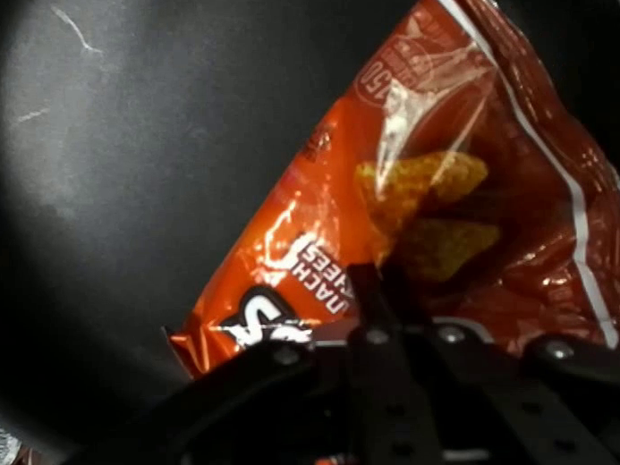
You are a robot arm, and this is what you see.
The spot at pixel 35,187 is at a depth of 28.2 cm.
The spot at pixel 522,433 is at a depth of 9.2 cm.
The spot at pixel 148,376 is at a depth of 32.1 cm.
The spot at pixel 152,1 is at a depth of 24.8 cm.
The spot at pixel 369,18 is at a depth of 25.0 cm.
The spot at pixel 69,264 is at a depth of 29.9 cm.
